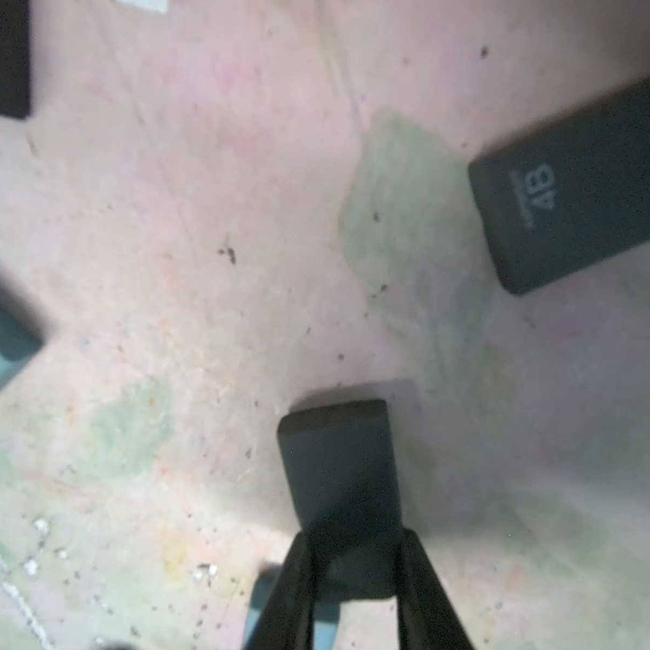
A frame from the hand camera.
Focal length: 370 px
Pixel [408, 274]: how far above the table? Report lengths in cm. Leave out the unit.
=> 0
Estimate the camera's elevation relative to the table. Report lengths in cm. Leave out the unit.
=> 8
